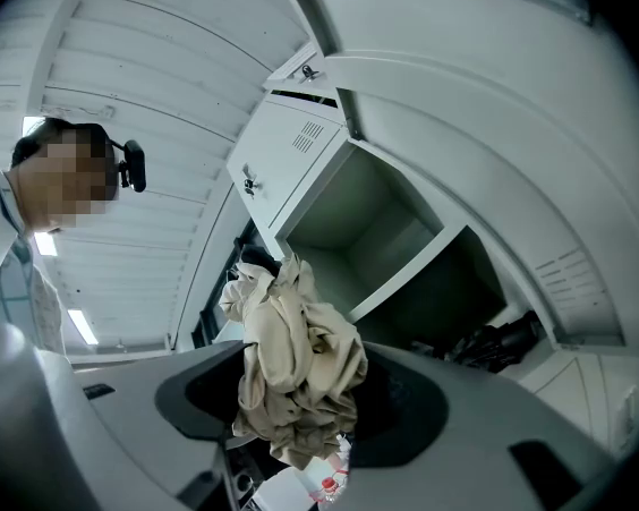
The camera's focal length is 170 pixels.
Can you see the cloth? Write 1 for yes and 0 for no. 1
